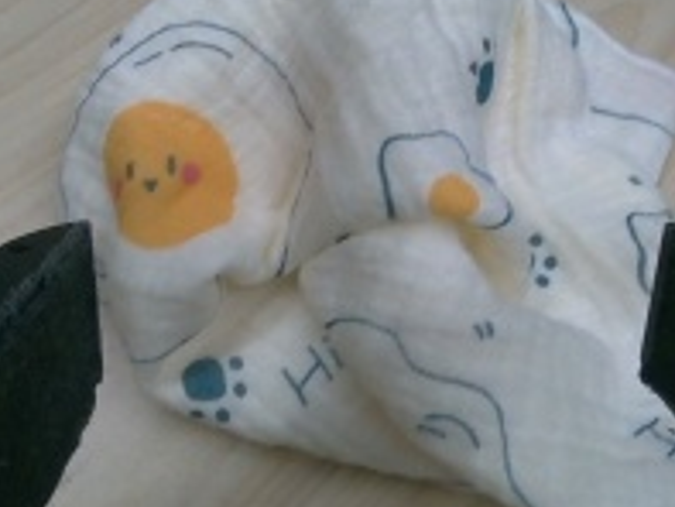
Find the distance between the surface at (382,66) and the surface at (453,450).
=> I'd say 7.3 cm.
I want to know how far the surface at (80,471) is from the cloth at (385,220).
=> I'd say 8.8 cm.
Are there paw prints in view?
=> Yes, there are paw prints in view.
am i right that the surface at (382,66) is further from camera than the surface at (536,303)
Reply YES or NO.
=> NO
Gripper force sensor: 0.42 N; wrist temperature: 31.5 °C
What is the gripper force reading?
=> The gripper force reading is 0.42 N.
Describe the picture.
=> A crumpled white cloth printed with fried eggs, paw prints and lettering lies on a pale wood-look surface between two dark gripper fingers.
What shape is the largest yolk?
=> Roughly round.
